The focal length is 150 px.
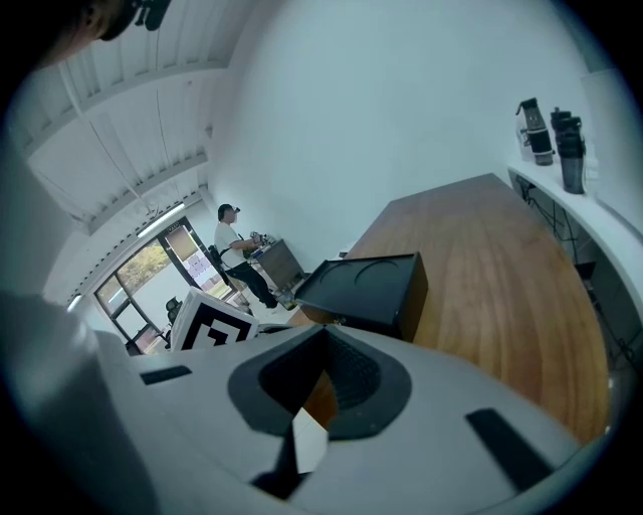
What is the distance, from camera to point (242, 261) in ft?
5.863

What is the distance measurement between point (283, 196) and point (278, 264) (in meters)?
0.924

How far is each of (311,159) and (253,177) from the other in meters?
0.970

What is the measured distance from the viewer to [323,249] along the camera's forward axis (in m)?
1.638

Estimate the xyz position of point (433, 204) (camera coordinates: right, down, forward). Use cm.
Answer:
(43.6, -19.9, 52.1)

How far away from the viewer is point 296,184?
128.0 centimetres

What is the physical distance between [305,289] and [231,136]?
2.100 meters

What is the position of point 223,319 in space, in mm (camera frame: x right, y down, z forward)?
(-91, 59, 116)

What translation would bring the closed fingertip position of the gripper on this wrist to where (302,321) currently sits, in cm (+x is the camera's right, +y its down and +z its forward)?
(-4.9, 11.7, 25.7)

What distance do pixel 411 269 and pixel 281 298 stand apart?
72.46 inches

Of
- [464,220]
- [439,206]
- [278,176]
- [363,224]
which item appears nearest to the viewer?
[464,220]

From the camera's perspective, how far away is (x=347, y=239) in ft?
4.346

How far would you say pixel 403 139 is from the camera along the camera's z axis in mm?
615

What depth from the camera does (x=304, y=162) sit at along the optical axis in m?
1.082

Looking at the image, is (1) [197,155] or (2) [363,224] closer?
(2) [363,224]

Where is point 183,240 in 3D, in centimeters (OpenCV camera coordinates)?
(-363.5, -33.9, 306.4)

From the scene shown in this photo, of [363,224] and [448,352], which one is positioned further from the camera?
[363,224]

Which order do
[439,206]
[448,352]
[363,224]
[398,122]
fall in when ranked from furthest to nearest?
[363,224] → [398,122] → [439,206] → [448,352]

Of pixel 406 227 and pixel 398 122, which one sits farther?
pixel 398 122

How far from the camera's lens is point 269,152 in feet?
4.012

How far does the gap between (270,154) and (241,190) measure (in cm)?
103.2

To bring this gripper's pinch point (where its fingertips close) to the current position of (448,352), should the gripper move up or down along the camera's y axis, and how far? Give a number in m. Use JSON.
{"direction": "down", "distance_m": 0.074}

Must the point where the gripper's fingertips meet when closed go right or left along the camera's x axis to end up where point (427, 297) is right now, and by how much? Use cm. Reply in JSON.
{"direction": "right", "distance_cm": 18.8}

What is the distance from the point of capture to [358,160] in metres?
0.839

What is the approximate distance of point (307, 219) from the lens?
1.478m

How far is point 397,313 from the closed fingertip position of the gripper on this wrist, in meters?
0.110

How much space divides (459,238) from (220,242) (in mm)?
2128
